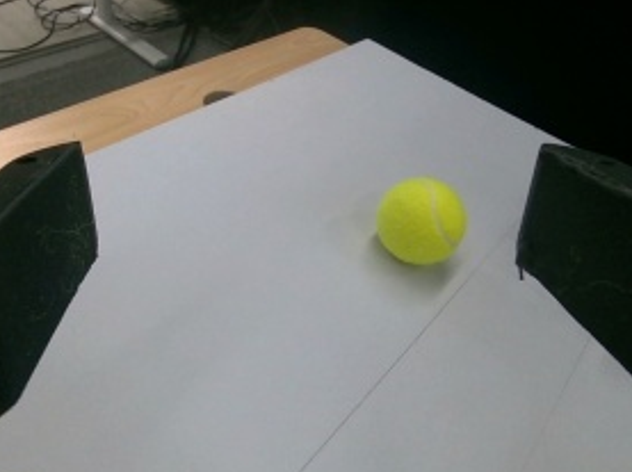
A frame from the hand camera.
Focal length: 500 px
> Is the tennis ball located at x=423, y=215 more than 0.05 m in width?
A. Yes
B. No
A. Yes
